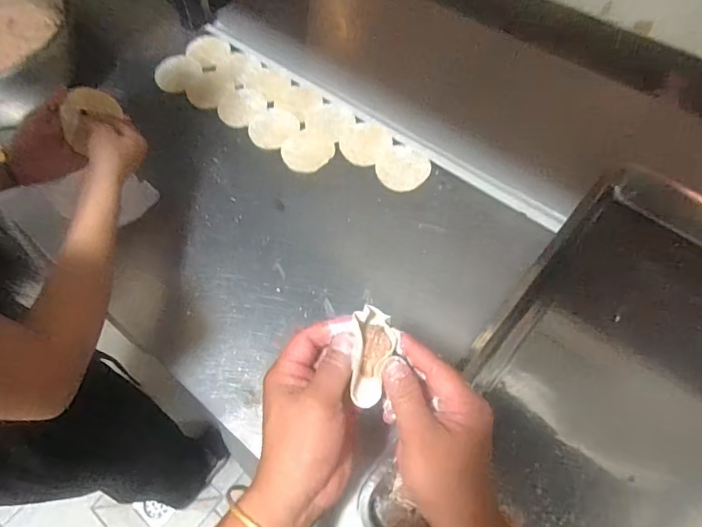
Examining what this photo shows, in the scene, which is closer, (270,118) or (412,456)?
(412,456)

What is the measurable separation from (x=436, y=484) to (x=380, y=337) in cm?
11.1

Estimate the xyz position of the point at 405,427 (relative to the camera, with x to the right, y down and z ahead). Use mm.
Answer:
(40, 122, 352)

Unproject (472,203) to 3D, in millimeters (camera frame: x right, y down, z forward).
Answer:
(172, -86, 686)

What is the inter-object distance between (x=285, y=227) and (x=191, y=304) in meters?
0.169

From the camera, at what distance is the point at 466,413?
13.77 inches

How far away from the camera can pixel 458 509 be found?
1.098ft

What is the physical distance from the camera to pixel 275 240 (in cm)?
65.3

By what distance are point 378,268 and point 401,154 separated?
19.8 cm

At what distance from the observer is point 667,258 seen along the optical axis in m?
0.714

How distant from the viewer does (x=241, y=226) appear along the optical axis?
2.172 ft

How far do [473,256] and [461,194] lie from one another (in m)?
0.100

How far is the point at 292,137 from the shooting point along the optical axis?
73.6 cm

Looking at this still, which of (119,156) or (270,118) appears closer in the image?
(119,156)

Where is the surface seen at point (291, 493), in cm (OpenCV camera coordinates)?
(-4.2, 15.7, 31.9)

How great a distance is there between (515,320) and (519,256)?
0.111 m

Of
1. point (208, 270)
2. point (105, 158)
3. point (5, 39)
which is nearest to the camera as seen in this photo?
point (105, 158)

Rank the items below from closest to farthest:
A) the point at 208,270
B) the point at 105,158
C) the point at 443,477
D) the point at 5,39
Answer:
the point at 443,477 → the point at 105,158 → the point at 208,270 → the point at 5,39

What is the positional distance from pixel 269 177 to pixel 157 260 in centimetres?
22.2

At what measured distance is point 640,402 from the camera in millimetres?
868

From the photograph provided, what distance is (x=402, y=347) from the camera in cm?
37.5

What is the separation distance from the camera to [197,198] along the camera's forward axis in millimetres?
689

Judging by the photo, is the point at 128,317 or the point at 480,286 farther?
the point at 128,317
